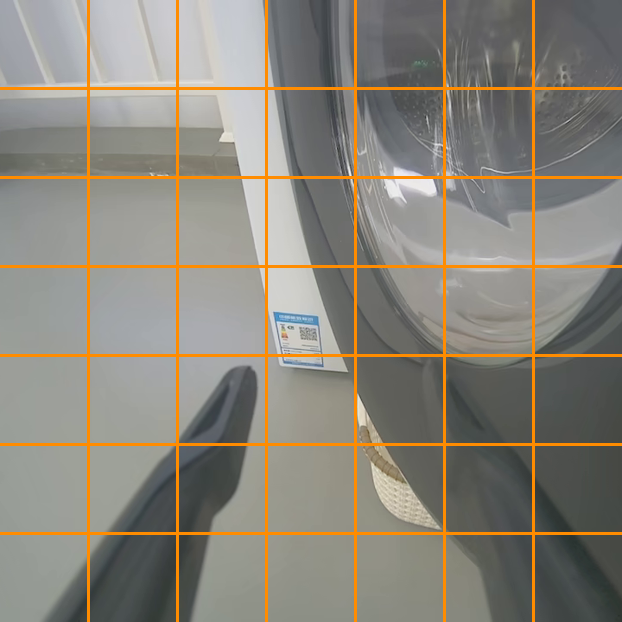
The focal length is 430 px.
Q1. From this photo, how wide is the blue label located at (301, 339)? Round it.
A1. 3 inches

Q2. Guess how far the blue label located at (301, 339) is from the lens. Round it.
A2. 24 inches

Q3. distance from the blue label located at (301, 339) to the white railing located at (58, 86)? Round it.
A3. 49 inches

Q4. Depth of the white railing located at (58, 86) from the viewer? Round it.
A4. 49 inches

